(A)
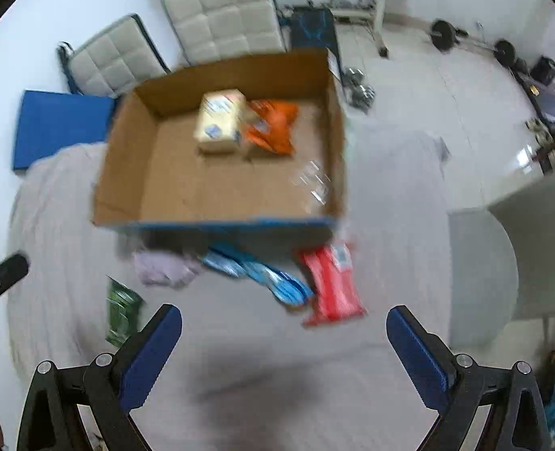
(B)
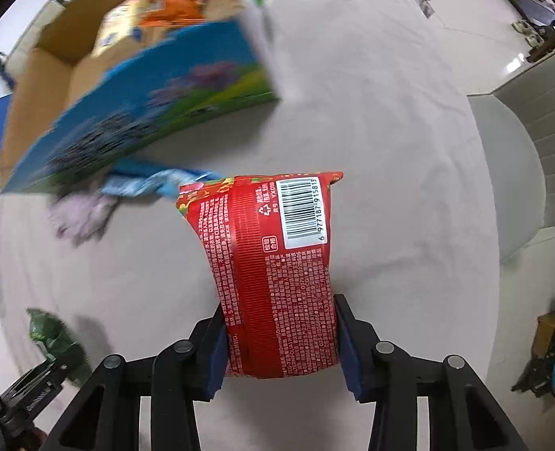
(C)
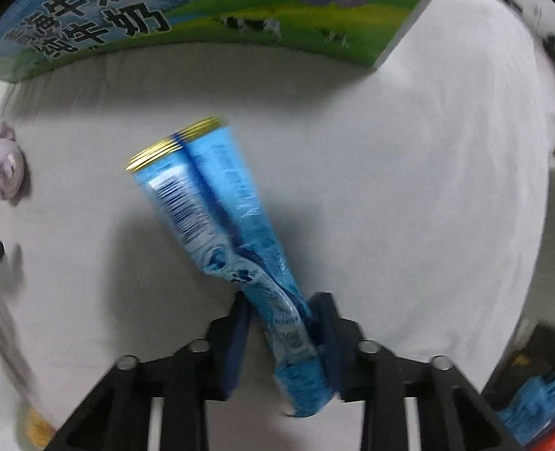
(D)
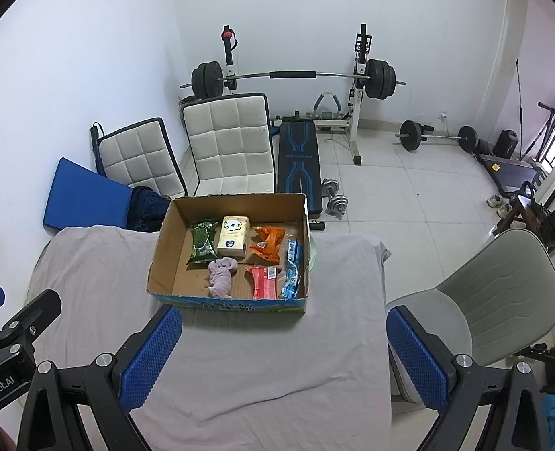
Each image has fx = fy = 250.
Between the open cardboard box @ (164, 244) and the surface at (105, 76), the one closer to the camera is the open cardboard box @ (164, 244).
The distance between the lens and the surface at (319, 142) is 2.01 meters.
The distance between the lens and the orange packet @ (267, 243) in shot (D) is 0.54 meters.
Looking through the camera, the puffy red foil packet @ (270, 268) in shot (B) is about 0.09 meters away.
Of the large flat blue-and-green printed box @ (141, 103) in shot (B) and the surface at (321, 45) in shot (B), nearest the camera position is the large flat blue-and-green printed box @ (141, 103) in shot (B).
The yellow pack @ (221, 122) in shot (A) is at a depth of 0.33 meters.
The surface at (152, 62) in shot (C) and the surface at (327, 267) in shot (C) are 0.15 meters apart.
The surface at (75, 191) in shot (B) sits 0.23 meters from the camera.
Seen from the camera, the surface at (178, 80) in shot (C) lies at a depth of 0.11 meters.
